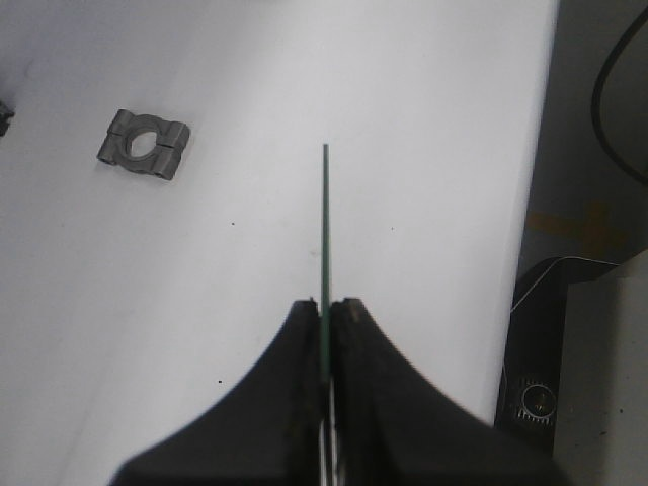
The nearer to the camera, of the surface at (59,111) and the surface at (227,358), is the surface at (227,358).
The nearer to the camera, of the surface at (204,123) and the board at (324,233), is the board at (324,233).
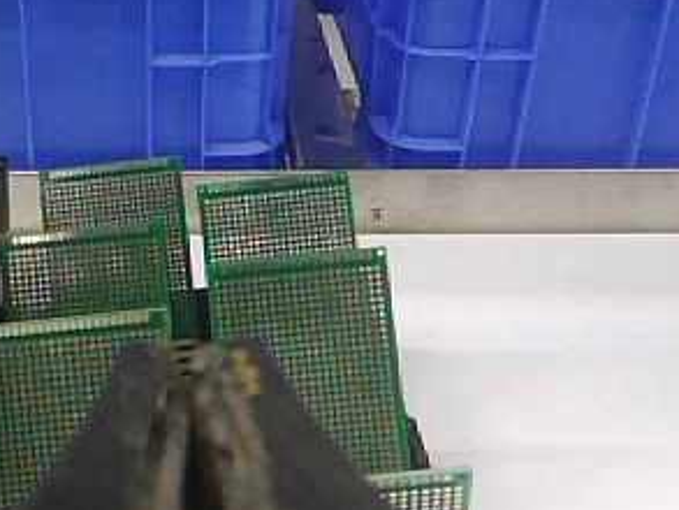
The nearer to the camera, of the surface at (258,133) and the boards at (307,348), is the boards at (307,348).
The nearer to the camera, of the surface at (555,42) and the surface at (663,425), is the surface at (663,425).
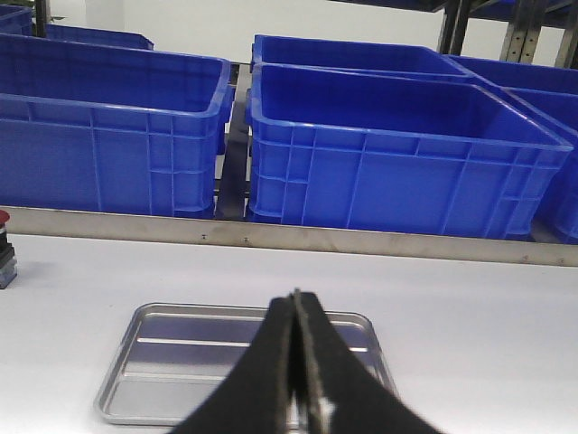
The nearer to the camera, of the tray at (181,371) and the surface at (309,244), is the tray at (181,371).
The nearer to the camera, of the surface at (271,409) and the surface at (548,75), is the surface at (271,409).
